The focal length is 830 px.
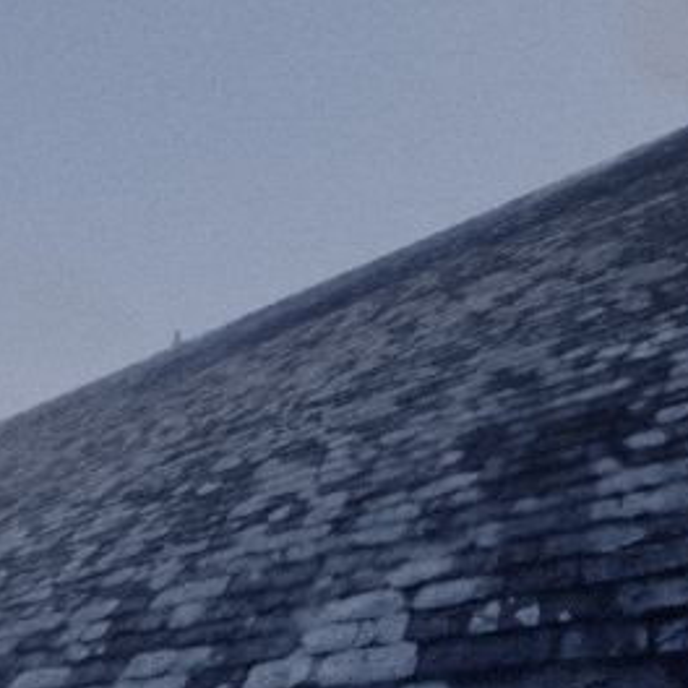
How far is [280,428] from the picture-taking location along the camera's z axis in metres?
7.54

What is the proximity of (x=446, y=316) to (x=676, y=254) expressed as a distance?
197 centimetres

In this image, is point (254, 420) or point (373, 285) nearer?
point (254, 420)

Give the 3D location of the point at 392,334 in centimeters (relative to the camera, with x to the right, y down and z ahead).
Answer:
(40, -5, 845)

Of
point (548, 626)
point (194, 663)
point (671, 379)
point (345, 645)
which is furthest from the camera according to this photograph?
point (671, 379)

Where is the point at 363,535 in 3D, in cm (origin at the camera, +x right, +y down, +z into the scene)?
(9, 121, 520)

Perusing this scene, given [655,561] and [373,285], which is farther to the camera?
[373,285]

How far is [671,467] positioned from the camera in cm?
453

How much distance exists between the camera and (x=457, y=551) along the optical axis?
463 cm

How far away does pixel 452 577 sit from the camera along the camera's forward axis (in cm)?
444

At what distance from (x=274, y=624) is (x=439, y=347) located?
135 inches

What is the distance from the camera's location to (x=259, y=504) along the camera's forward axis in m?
6.28

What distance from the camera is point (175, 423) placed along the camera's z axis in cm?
919

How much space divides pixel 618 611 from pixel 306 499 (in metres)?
2.68

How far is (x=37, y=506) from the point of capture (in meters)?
8.80

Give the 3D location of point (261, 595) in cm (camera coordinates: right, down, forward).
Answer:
(-53, 157, 506)

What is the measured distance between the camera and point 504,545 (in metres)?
4.50

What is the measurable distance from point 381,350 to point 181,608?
3.58 m

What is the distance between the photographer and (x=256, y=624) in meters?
4.80

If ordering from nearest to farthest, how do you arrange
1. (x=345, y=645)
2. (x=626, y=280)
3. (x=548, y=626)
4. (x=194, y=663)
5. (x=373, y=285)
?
(x=548, y=626), (x=345, y=645), (x=194, y=663), (x=626, y=280), (x=373, y=285)

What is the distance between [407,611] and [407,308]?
195 inches

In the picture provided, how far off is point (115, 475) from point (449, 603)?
5.18m
